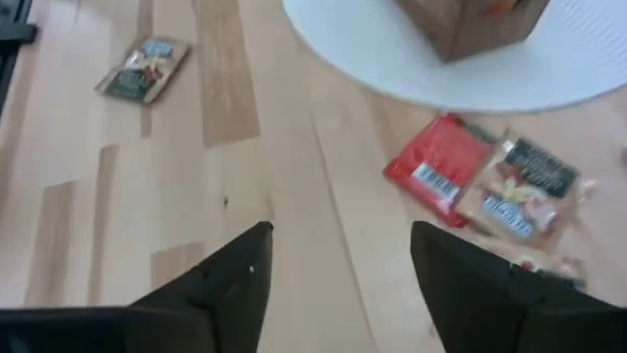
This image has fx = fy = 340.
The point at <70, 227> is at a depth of 9.8 inches.
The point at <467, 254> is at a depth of 3.2 inches.
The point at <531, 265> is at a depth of 8.2 inches.
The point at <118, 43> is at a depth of 13.2 inches.
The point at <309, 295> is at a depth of 8.4 inches.
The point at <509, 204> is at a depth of 8.9 inches.
